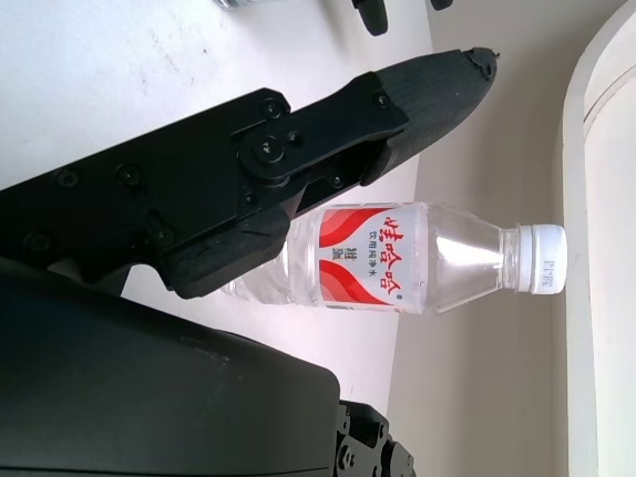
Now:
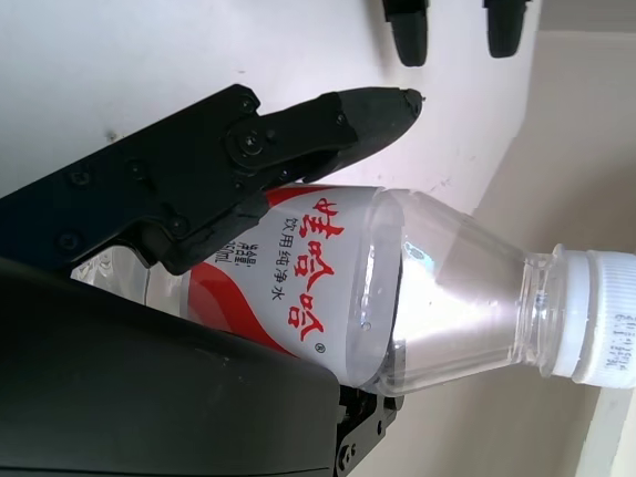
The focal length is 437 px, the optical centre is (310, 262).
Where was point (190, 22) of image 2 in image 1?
[243, 76]
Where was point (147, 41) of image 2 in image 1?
[229, 96]
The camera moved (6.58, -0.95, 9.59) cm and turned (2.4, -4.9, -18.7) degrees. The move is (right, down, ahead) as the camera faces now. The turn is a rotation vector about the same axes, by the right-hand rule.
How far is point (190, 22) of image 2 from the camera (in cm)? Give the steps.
Match in image 1: (243, 76)
Lens distortion: small
With the camera's turn undone = (243, 76) rotated by (-2.4, 4.9, 18.7) degrees = (340, 92)
Parallax in x = 340 − 190 = 150 px
Pixels from centre = 340 − 310 = 30 px
Depth = (focal length × move right − pixels from centre × move ahead) / parallax = (437 × 6.58 − 30 × 9.59) / 150 = (2875.46 − 287.7) / 150 = 2587.76 / 150 = 17.3 cm
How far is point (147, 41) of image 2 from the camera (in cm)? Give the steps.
Match in image 1: (229, 96)
Lens distortion: small
With the camera's turn undone = (229, 96) rotated by (-2.4, 4.9, 18.7) degrees = (320, 107)
Parallax in x = 320 − 147 = 173 px
Pixels from centre = 320 − 310 = 10 px
Depth = (focal length × move right − pixels from centre × move ahead) / parallax = (437 × 6.58 − 10 × 9.59) / 173 = (2875.46 − 95.9) / 173 = 2779.56 / 173 = 16.1 cm
